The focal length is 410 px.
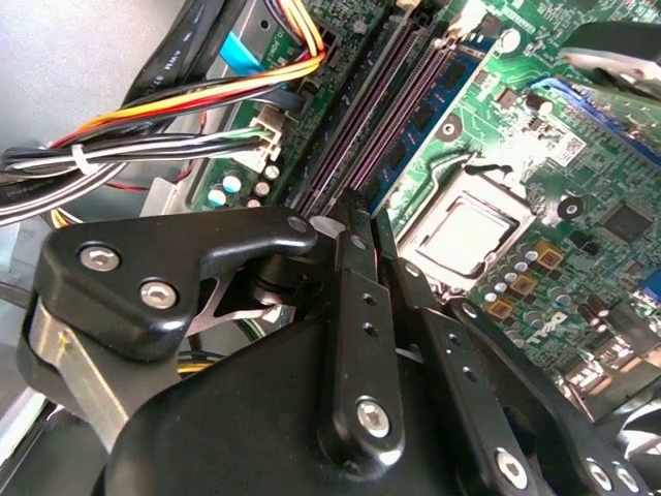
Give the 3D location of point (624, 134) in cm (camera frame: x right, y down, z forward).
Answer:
(11.1, -4.1, 15.3)

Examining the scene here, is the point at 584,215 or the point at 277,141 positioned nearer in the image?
the point at 277,141

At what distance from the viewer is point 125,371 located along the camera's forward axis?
69mm

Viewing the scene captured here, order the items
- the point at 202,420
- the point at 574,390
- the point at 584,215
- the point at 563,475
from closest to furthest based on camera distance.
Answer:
the point at 202,420 → the point at 563,475 → the point at 584,215 → the point at 574,390

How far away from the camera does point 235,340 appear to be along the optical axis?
0.809 ft

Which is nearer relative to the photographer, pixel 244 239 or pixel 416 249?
pixel 244 239

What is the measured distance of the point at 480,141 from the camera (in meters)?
0.176

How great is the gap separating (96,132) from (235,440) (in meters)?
0.102

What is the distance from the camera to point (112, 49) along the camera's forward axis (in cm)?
17.2

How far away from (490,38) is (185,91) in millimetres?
101

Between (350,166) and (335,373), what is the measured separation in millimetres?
117

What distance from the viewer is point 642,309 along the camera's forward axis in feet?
0.723

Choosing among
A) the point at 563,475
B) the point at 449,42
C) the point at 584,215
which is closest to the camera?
the point at 563,475

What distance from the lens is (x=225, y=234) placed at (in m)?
0.098

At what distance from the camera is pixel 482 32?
139 mm

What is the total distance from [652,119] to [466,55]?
2.39 inches

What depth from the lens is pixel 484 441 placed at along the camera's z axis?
0.229ft

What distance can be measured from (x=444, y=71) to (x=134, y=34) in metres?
0.128

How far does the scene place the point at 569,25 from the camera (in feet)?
0.502

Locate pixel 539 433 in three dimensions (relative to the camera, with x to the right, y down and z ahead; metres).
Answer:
(0.048, 0.043, 0.092)

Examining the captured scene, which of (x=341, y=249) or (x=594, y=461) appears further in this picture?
(x=341, y=249)

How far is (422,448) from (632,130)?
14.3 centimetres

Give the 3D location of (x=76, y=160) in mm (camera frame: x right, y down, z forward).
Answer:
(-75, -25, 120)
